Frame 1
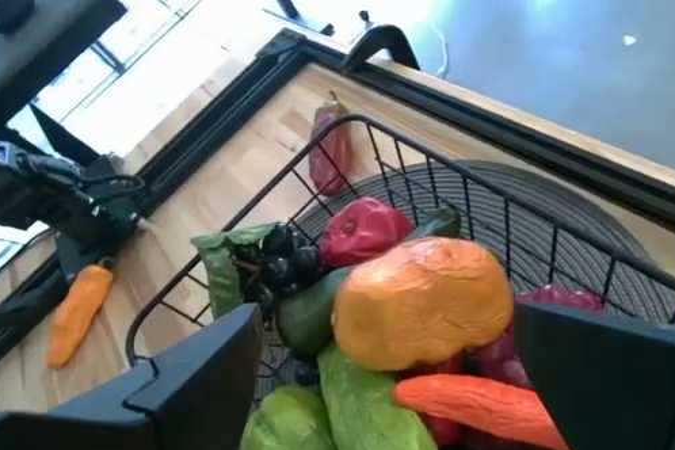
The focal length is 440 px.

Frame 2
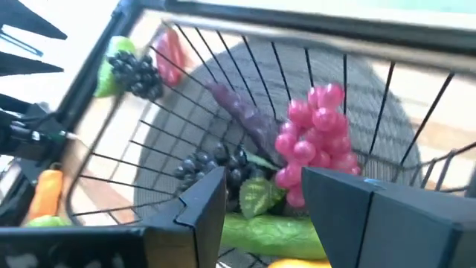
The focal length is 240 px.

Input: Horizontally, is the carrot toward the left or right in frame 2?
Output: left
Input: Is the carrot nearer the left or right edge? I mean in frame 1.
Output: right
